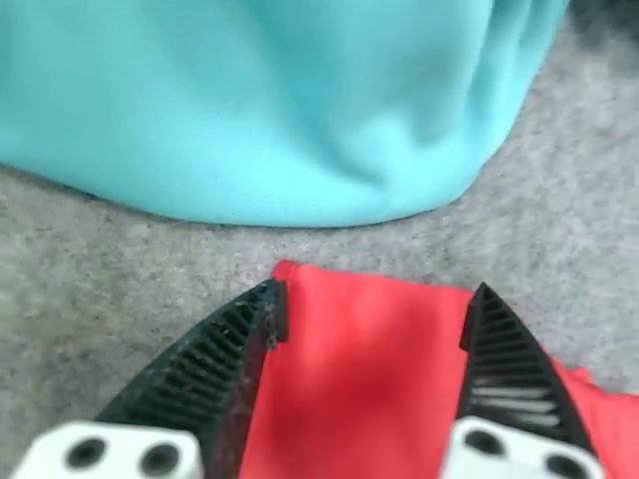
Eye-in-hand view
For the spot at pixel column 507, row 202 versus the spot at pixel column 339, row 145, the deeper object is the spot at pixel column 507, row 202.
Seen from the camera, the spot at pixel column 103, row 415 lies at a depth of 82 mm.
The depth of the spot at pixel column 110, row 411 is 82 mm.
